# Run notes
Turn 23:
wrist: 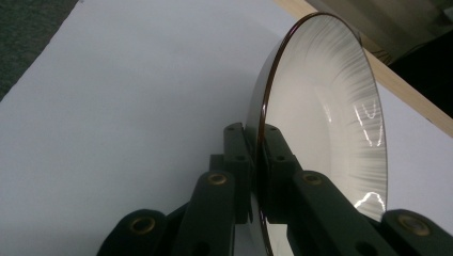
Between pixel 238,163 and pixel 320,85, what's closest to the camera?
pixel 238,163
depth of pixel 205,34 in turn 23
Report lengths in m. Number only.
0.183
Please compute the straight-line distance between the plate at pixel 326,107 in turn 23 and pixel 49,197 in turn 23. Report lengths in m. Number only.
0.189
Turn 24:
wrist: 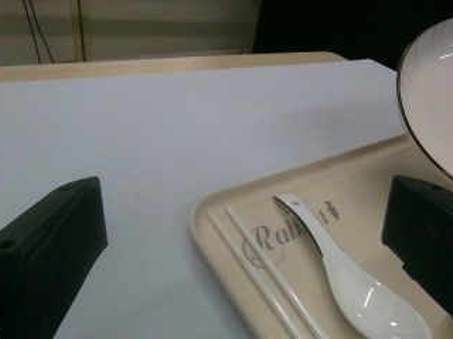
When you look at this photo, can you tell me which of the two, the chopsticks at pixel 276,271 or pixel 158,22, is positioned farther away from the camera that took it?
pixel 158,22
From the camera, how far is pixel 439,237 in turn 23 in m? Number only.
0.054
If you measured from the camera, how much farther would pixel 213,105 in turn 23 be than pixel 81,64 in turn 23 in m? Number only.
0.034
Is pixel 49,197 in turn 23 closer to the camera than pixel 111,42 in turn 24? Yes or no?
Yes.
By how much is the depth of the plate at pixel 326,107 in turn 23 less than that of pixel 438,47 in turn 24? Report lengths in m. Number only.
0.104
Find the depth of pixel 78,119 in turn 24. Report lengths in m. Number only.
0.290
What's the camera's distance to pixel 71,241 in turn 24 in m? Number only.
0.070
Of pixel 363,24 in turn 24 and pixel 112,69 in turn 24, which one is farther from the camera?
pixel 363,24 in turn 24
